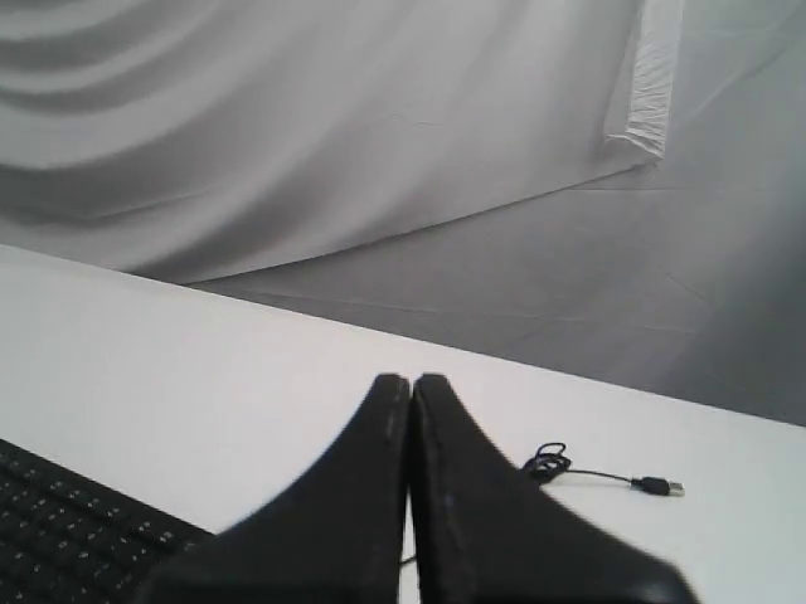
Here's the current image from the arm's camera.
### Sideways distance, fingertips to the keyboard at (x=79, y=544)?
Roughly 19.8 centimeters to the left for the keyboard at (x=79, y=544).

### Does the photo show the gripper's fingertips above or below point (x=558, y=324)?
The gripper's fingertips appear below point (x=558, y=324) in the photo.

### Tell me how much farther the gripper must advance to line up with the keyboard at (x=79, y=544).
Roughly 20.6 centimeters.

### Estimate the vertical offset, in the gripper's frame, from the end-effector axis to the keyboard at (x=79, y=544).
In the gripper frame, the vertical correction needed to align with the keyboard at (x=79, y=544) is 21.6 centimeters down.

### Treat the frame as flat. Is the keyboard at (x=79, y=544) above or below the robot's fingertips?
In the frame, the keyboard at (x=79, y=544) is below the robot's fingertips.

